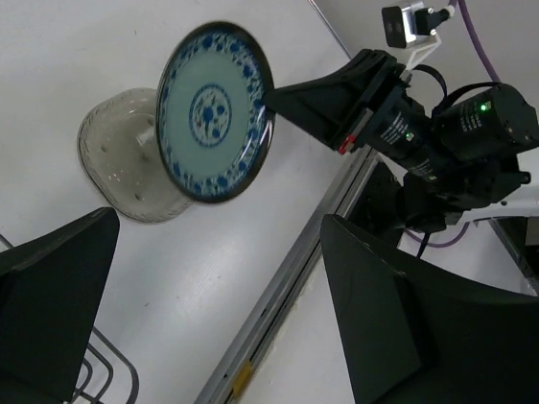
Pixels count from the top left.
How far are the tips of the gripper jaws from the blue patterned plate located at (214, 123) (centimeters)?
~19 centimeters

